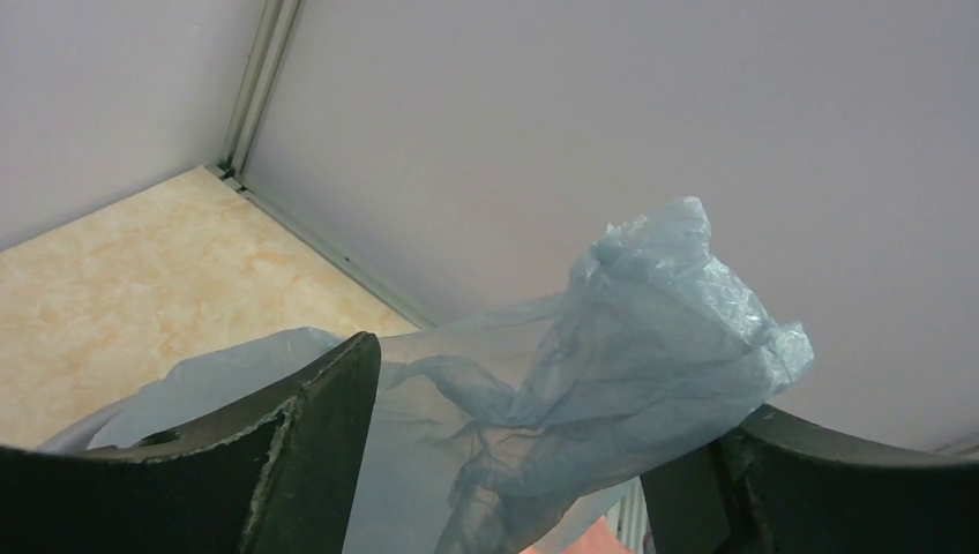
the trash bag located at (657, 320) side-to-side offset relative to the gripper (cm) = right by 2.7
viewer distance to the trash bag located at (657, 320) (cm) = 8.5
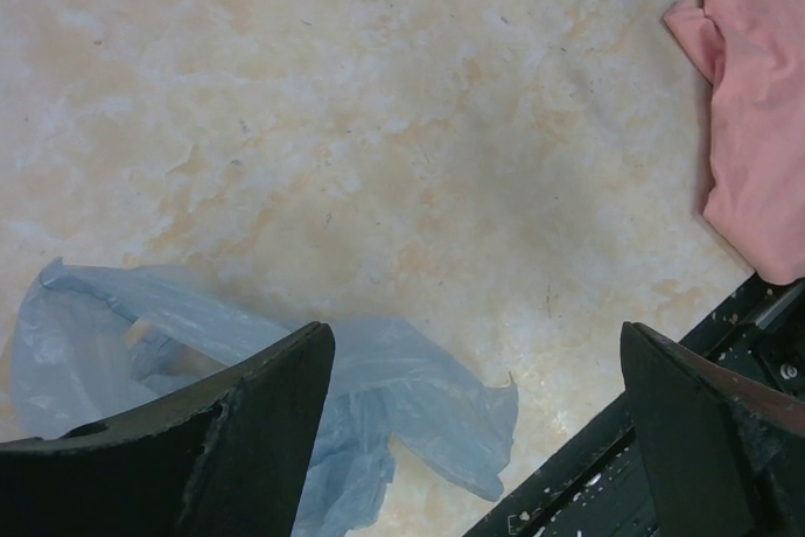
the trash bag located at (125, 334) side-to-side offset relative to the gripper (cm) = left by 12.4
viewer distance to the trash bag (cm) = 17.7
